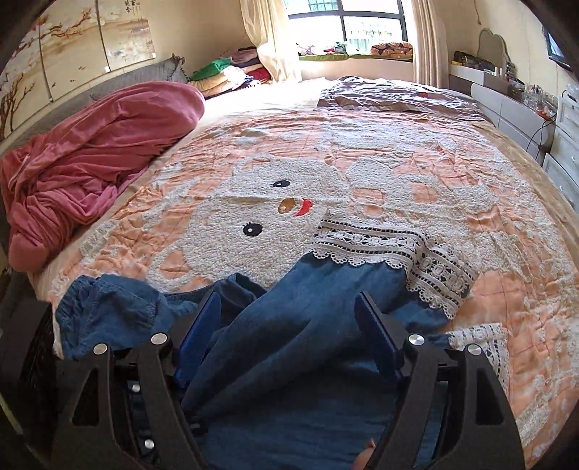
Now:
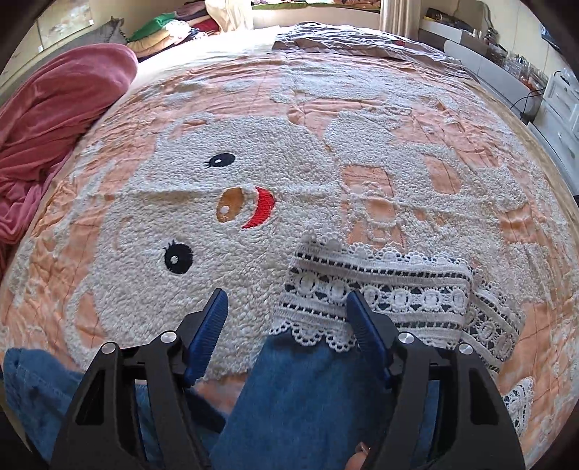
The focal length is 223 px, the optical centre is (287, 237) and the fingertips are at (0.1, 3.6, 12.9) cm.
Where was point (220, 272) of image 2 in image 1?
[278, 235]
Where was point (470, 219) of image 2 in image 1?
[440, 217]
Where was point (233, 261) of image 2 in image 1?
[286, 230]
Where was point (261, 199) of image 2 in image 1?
[305, 203]
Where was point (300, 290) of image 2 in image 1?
[320, 235]
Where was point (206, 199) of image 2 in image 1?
[272, 202]
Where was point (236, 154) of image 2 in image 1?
[291, 181]
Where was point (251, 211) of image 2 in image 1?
[298, 209]
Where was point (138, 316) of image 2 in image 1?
[220, 258]
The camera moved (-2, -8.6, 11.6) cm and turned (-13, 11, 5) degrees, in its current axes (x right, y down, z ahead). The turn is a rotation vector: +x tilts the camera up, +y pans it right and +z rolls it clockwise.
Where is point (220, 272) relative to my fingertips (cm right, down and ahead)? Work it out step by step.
In image 1: (278, 235)
Lens distortion: small
Corrected for the turn = (278, 235) rotated by (13, -11, -5) degrees = (231, 185)
Shift in y = 185 - 272 = -87 px
Pixels from centre = 185 - 237 = -52 px
Depth = (focal length · move down - pixels from centre · move ahead) / shift = (223 · (-8.6) - (-52) · 11.6) / (-87) = (-1917.8 - (-603.2)) / (-87) = -1314.6 / (-87) = 15.1 cm
Right of the camera ≈ -4.8 cm
Down from the camera ≈ 2.5 cm
Offset = (right, down, depth) - fingertips = (-4.8, 2.5, 15.1) - (0.1, 3.6, 12.9) = (-4.9, -1.1, 2.2) cm
Is that point where the fingertips would close? no
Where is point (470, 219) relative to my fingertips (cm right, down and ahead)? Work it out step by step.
In image 1: (440, 217)
Lens distortion: too large to triangulate
Estimated depth ≈ 15.5 cm
Right of the camera ≈ 17.1 cm
Down from the camera ≈ -1.7 cm
Offset = (right, down, depth) - fingertips = (17.1, -1.7, 15.5) - (0.1, 3.6, 12.9) = (17.0, -5.3, 2.6) cm
Is that point where the fingertips would close? no
